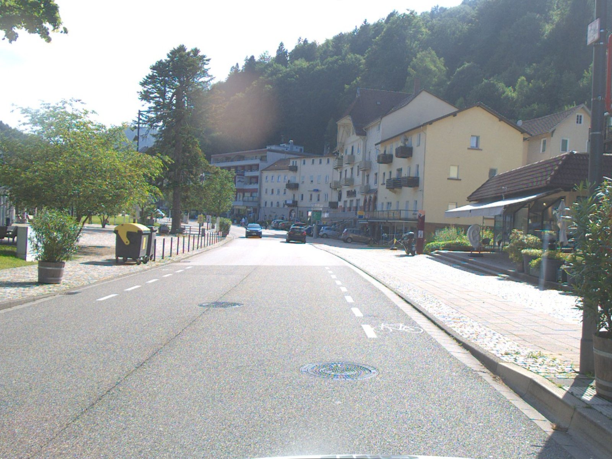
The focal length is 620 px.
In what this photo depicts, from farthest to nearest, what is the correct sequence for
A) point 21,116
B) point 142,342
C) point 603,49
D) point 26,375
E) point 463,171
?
point 463,171
point 21,116
point 142,342
point 26,375
point 603,49

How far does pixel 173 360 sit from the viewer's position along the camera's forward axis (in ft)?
23.6

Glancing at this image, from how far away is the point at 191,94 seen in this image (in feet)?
183

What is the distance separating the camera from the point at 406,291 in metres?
15.0

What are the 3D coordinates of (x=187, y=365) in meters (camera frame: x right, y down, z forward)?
(-1.29, 1.41, 6.81)

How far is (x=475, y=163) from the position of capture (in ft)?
213

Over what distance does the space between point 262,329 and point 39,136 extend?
22738 millimetres

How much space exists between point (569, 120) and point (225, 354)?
71131mm

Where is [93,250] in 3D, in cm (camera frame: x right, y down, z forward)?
(-993, 94, 2943)

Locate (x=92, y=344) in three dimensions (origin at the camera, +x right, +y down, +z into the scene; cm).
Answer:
(-271, 139, 804)

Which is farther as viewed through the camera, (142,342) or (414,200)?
(414,200)

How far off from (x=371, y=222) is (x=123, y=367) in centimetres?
7214

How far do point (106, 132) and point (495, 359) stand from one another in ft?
80.6

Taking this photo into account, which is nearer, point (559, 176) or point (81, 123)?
point (559, 176)

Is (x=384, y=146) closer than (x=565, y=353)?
No

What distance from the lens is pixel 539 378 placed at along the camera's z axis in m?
5.88

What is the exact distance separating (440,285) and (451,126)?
50432mm

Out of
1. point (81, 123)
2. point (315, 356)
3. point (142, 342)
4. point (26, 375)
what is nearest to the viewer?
point (26, 375)

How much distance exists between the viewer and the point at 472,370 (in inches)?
267

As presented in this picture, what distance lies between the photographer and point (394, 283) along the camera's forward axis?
679 inches

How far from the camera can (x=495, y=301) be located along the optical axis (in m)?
13.3

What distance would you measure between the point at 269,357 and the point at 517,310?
6420 mm

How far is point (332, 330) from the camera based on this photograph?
930 centimetres
